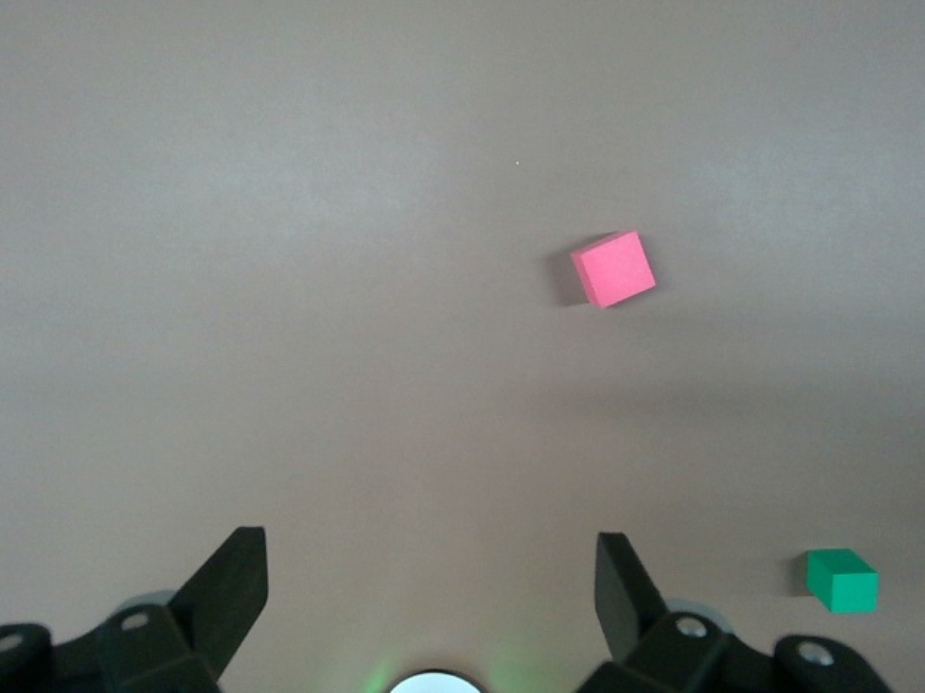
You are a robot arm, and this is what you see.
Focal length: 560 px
Scanning the photo from top to bottom, do you reach the green cube near (843, 581) before the pink cube near (612, 266)?
Answer:
no
If the aim is to nudge the green cube near (843, 581) so it ends up nearer the pink cube near (612, 266), should the gripper contact the green cube near (843, 581) on its left or right side from the camera's perspective?
Answer:
right
In a mirror-image copy of the picture, is the green cube near (843, 581) farther left than the pink cube near (612, 266)?
Answer:
yes
